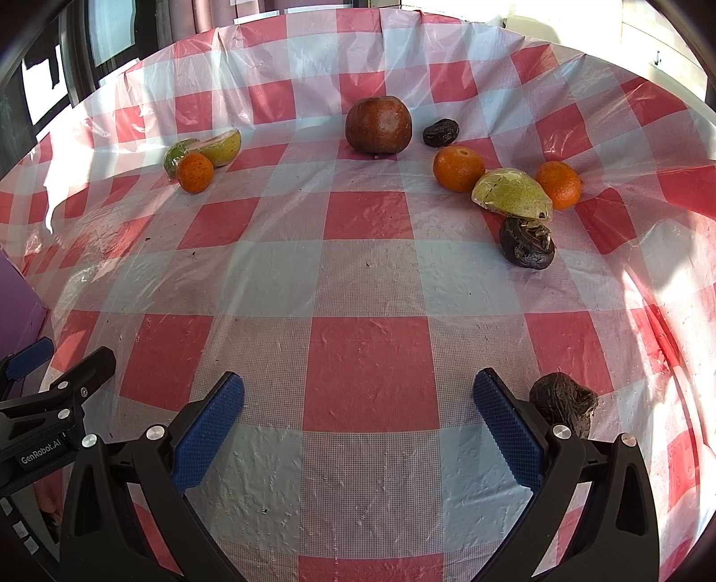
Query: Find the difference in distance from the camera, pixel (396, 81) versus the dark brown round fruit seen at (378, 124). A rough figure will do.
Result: about 0.05 meters
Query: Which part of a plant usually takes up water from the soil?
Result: The roots
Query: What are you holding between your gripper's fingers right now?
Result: Nothing
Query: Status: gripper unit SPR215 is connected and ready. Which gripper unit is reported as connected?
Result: The connected gripper unit is SPR215.
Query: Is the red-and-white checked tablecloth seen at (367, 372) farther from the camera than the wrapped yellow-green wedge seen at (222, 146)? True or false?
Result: false
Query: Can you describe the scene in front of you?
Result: A checked plastic cloth covers the surface, with several fruit-like items spread over it. There are small orange fruits, yellow-green pieces that look wrapped, dark wrinkled items and one larger round reddish-brown fruit. Black gripper parts with blue pads show at the bottom, and bright light comes in at the back.
